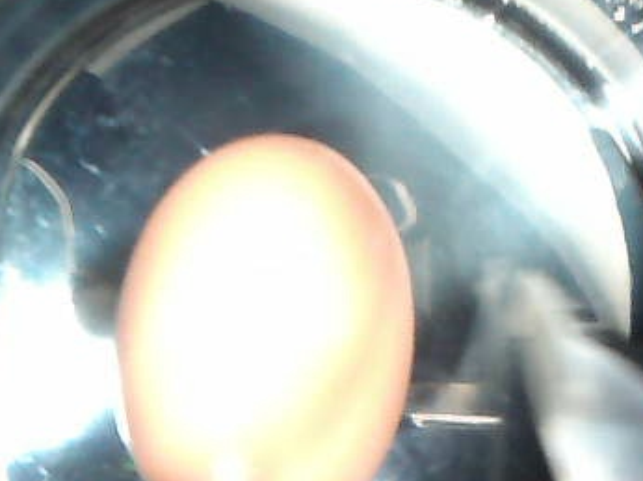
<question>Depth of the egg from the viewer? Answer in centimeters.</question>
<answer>10.1 centimetres</answer>
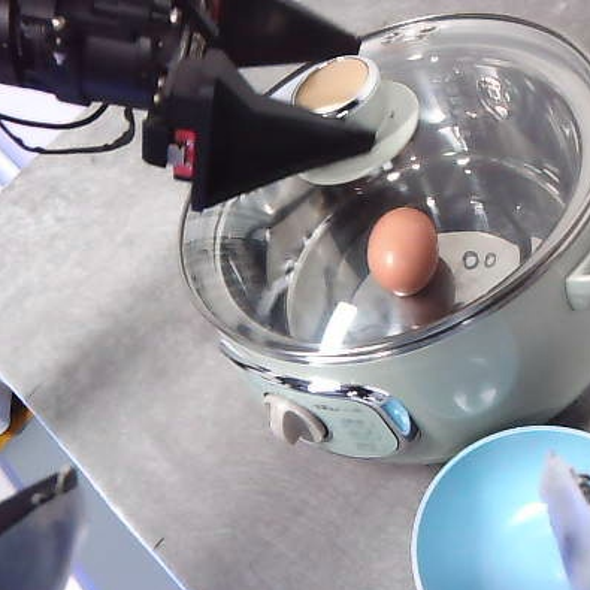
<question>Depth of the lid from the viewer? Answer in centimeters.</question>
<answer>39.1 centimetres</answer>
